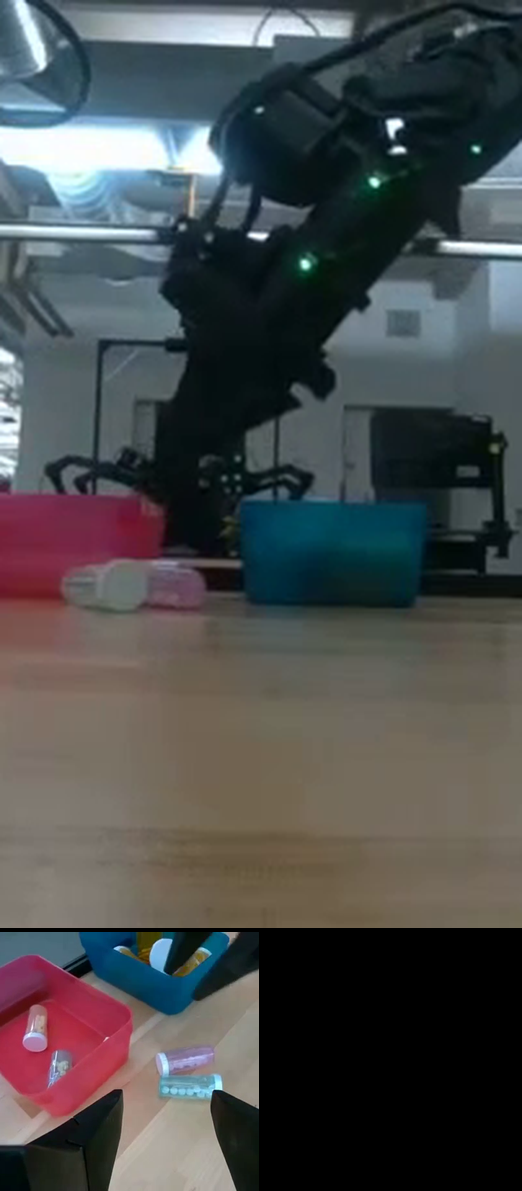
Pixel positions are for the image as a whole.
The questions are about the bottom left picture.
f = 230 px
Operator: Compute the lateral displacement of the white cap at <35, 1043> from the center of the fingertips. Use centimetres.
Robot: Close to 14.1 centimetres left.
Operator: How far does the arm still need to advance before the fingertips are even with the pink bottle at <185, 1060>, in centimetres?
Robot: 14.6 centimetres ahead.
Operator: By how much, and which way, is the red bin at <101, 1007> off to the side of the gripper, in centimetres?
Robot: Just about 6.1 centimetres left.
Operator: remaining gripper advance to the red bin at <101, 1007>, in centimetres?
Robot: 17.7 centimetres from the fingertips.
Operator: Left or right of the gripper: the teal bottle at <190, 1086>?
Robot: I'd say right.
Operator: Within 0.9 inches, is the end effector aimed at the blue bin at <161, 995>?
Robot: No
